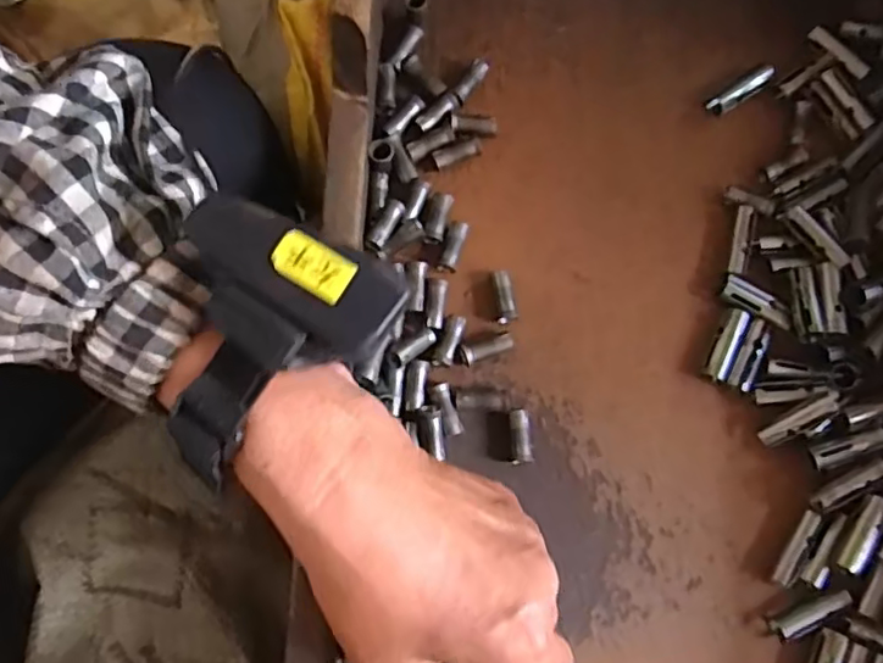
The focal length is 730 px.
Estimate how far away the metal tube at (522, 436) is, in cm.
34.3
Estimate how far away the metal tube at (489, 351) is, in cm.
35.3
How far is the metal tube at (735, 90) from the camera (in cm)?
38.7
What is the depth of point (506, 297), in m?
0.35
